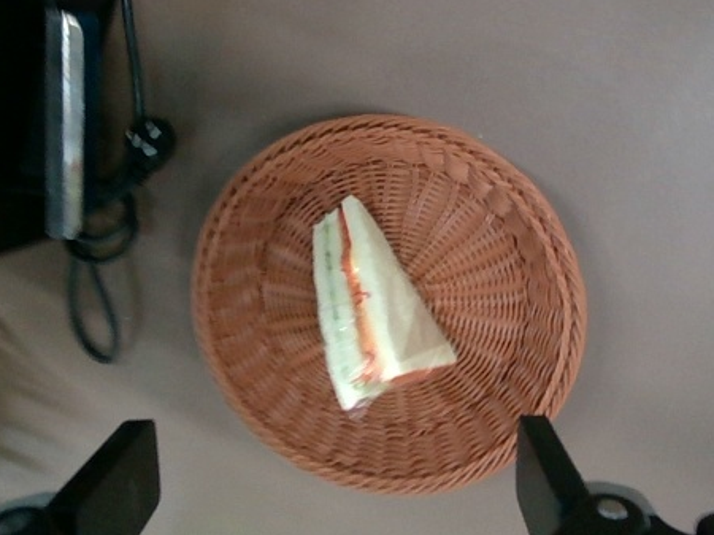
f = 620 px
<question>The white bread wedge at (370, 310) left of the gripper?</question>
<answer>yes</answer>
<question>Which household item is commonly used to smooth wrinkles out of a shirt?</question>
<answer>An iron</answer>
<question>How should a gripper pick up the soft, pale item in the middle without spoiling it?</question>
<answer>Grip gently, without squashing it</answer>
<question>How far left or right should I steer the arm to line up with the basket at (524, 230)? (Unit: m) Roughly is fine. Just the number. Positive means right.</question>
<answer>0.09</answer>
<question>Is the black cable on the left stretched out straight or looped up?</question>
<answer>It is looped up in a loose bundle.</answer>
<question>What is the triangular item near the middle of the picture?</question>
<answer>A sandwich wedge</answer>
